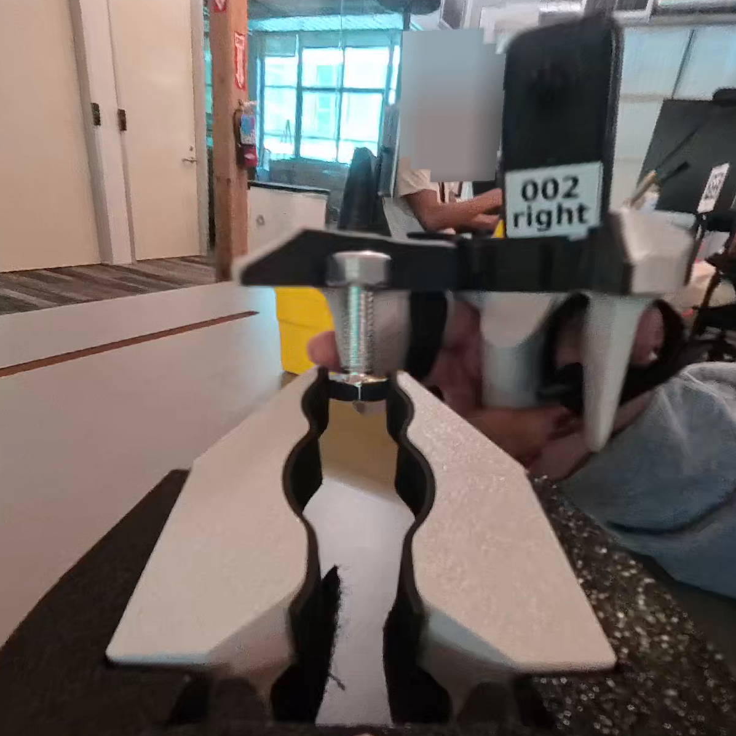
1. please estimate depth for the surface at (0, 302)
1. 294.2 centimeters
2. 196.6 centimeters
1.
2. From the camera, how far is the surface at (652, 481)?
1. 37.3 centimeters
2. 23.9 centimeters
2.
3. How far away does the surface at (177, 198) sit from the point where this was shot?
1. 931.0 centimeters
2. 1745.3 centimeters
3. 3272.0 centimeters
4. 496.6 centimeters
4.
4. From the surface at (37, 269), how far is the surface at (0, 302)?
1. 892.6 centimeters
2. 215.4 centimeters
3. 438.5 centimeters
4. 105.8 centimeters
4.
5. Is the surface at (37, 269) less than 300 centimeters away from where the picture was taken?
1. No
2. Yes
1.
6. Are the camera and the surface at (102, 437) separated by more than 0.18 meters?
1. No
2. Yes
2.
